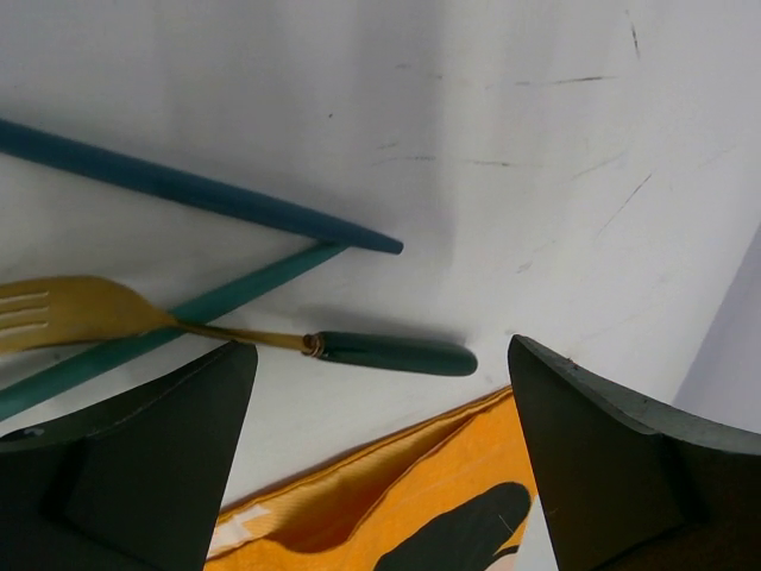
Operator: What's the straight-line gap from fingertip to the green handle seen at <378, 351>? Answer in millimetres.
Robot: 19 mm
